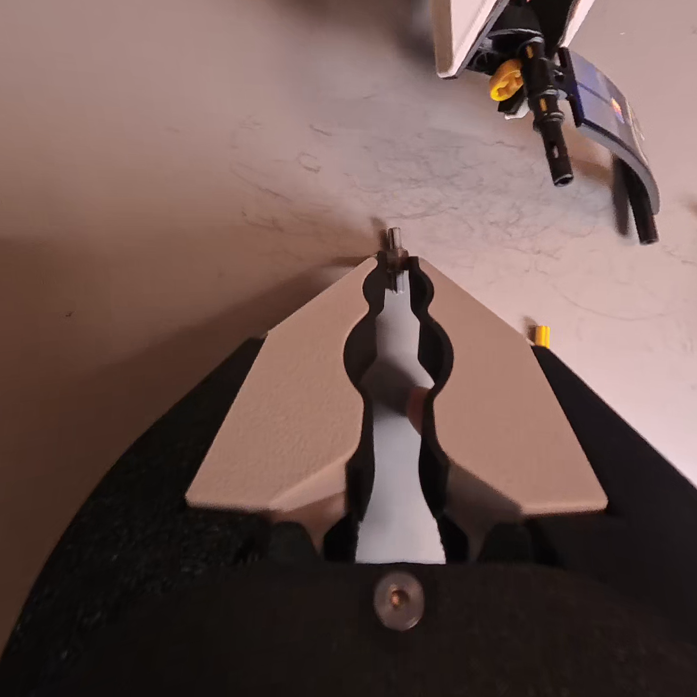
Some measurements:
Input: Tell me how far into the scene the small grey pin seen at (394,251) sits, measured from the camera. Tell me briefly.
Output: 5.9 in.
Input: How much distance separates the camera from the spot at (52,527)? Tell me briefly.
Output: Somewhere near 5.6 in.
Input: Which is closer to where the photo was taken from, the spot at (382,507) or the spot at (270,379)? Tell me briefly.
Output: The spot at (270,379) is in front.
